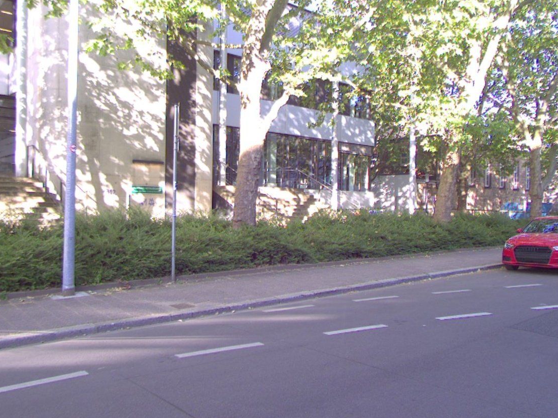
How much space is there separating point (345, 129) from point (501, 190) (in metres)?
29.7

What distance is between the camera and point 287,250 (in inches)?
462

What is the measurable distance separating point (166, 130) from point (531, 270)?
1249 cm

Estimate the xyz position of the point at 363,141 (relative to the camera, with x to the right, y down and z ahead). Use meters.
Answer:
(5.65, -4.40, 34.42)

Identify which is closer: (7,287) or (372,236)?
(7,287)

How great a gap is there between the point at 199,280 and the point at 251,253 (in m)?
1.80

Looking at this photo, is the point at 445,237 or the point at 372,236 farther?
the point at 445,237

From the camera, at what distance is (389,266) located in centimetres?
1249

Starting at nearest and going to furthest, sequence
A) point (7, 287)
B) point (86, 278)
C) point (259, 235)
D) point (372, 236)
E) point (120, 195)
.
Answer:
1. point (7, 287)
2. point (86, 278)
3. point (259, 235)
4. point (372, 236)
5. point (120, 195)

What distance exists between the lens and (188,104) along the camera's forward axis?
62.3 feet

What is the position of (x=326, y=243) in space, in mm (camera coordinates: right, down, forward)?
(1195, 832, 12829)

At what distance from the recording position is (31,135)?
16.5 metres

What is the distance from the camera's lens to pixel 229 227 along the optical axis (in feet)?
36.7

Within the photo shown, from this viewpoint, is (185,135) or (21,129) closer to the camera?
(21,129)

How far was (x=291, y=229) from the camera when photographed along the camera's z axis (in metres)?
13.9

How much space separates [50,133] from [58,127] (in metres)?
0.33

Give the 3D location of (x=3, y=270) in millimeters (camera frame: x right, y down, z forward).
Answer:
(-4241, 906, 7432)

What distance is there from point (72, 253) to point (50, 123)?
9.89 m

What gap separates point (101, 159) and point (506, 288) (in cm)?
1264

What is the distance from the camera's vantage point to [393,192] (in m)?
44.8

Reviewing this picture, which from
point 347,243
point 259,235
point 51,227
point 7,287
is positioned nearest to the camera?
point 7,287

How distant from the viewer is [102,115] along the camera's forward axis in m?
16.5

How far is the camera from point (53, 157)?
52.5 ft
